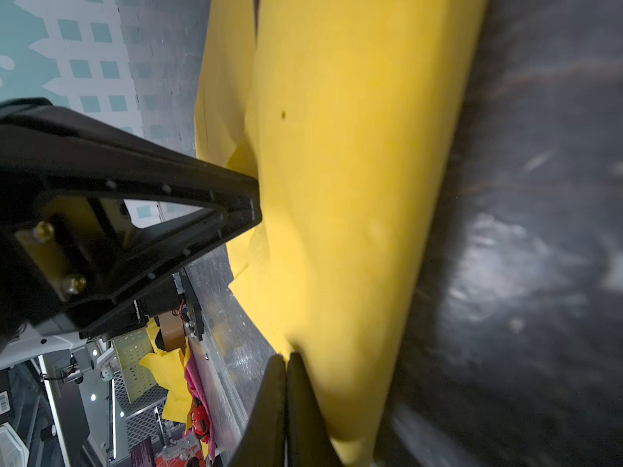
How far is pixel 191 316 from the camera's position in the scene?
408mm

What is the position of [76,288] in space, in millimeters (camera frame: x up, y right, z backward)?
(-18, -81, -82)

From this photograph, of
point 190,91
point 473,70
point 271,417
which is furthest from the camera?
point 190,91

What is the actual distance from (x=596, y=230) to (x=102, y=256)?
0.124 metres

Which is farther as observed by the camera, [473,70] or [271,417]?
[271,417]

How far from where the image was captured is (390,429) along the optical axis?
0.074 meters

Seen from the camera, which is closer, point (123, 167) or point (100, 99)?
point (123, 167)

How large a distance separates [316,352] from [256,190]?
0.179 feet

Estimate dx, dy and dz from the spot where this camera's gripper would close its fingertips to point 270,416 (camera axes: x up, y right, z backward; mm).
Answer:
(4, 0, 29)

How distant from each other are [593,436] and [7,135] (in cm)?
13.4

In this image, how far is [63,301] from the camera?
8.1 centimetres

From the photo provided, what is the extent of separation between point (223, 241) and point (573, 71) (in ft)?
0.314

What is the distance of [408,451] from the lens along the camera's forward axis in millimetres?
70

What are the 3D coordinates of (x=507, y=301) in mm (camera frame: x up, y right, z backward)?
(-10, 29, -43)

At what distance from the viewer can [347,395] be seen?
7.4cm

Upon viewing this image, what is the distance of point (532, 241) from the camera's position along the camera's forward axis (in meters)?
0.039

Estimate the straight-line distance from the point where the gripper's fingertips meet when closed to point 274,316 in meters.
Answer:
0.019

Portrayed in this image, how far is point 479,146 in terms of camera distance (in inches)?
1.60

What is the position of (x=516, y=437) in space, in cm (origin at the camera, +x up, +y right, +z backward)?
(-3.1, 3.3, -4.8)

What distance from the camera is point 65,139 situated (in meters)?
0.071

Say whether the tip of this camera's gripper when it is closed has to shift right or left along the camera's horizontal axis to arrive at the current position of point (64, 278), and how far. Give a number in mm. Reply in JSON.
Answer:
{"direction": "left", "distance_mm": 73}

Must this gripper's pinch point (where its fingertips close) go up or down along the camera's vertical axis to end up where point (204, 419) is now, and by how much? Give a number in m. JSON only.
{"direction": "down", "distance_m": 0.363}

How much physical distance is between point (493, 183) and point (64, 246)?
116mm

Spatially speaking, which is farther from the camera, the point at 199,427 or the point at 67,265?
the point at 199,427

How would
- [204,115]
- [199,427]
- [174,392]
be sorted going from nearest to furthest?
1. [204,115]
2. [199,427]
3. [174,392]

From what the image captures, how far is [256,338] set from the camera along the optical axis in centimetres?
16.1

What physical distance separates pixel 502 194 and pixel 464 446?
4.8 centimetres
